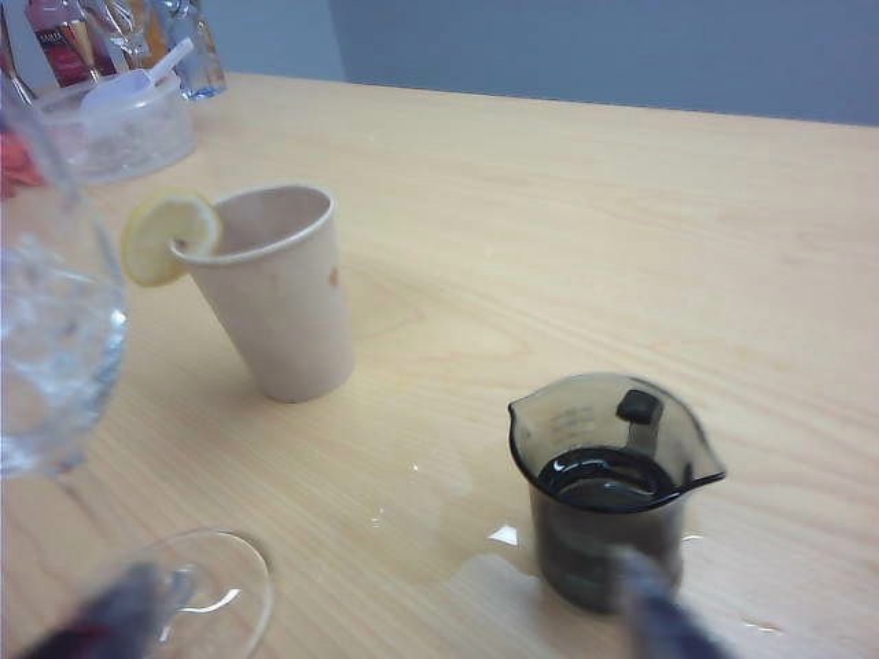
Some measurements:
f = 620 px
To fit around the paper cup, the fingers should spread 0.063 m.
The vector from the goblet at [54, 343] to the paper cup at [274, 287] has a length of 0.133 m.
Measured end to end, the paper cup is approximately 0.108 m.
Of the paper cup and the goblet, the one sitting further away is the paper cup.
